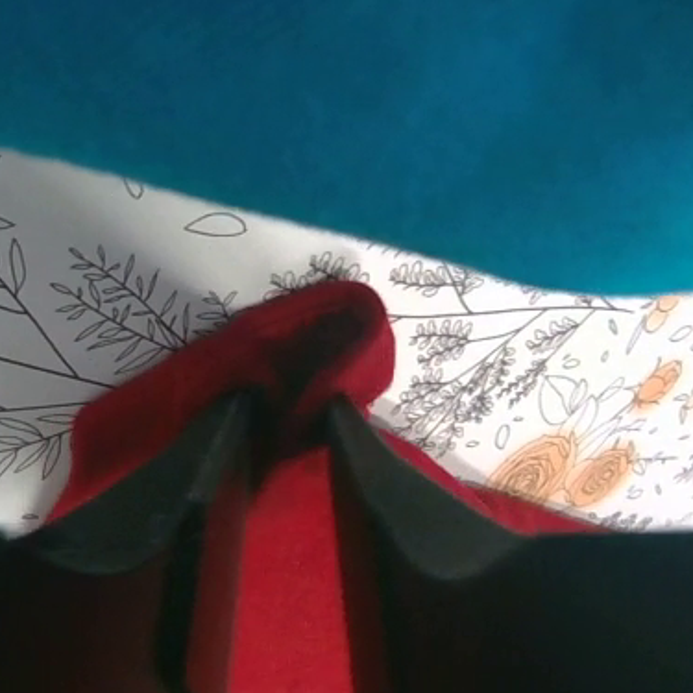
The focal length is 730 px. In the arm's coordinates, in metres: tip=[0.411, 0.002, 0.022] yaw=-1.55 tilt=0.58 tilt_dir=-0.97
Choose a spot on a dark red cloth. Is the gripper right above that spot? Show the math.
Dark red cloth: at (315, 329)
Going straight down, the gripper lands at: (273, 392)
Gap right in the picture ≈ 0.010 m
Gap up in the picture ≈ 0.013 m
Picture right, in the arm's axes = (cos(yaw), sin(yaw)) = (cos(-1.55), sin(-1.55)) = (0.021, -1.000)
Picture up, in the arm's axes = (-sin(yaw), cos(yaw)) = (1.000, 0.021)
Move = gap right × picture right + gap up × picture up = 0.010 × (0.021, -1.000) + 0.013 × (1.000, 0.021) = (0.013, -0.010) m
Target = tip + move = (0.411, 0.002) + (0.013, -0.010) = (0.424, -0.008) m
Distance to move = √(0.013² + (-0.010)²) = 0.016 m
Lined up (within 0.02 m)? 0.016 < 0.02, so yes
